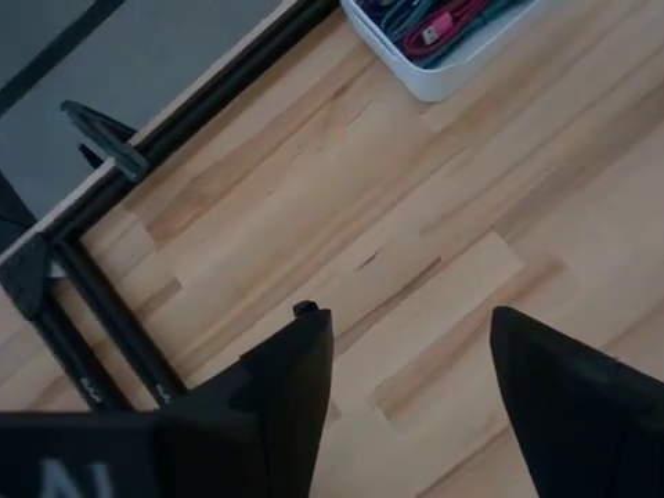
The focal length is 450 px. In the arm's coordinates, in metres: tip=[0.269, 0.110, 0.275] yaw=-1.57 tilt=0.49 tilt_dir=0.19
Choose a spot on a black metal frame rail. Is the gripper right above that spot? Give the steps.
Black metal frame rail: pixel (57, 246)
Going straight down, the gripper lands at: (423, 318)
Error right in the image ≈ -0.334 m
Error up in the image ≈ 0.063 m
Image right, in the arm's axes = (cos(yaw), sin(yaw)) = (cos(-1.57), sin(-1.57)) = (0.001, -1.000)
Image up, in the arm's axes = (-sin(yaw), cos(yaw)) = (1.000, 0.001)
Move = error right × image right + error up × image up = -0.334 × (0.001, -1.000) + 0.063 × (1.000, 0.001) = (0.063, 0.334) m
Goal = tip + move = (0.269, 0.110) + (0.063, 0.334) = (0.332, 0.444) m
Length of the move = √(0.063² + 0.334²) = 0.340 m
Lined up (within 0.02 m)? 0.340 ≥ 0.02, so no
